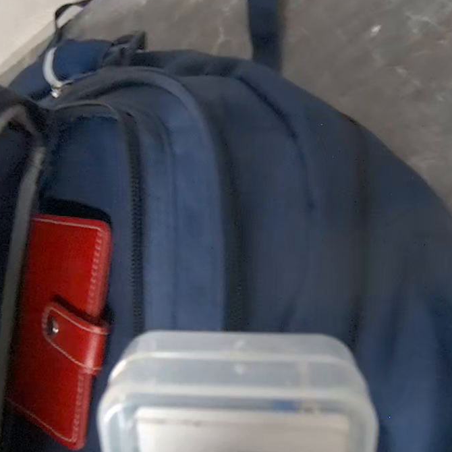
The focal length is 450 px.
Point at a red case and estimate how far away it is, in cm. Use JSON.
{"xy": [62, 332], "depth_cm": 22.6}
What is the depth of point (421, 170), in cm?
26.8
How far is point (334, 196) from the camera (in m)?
0.182
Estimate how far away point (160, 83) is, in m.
0.189
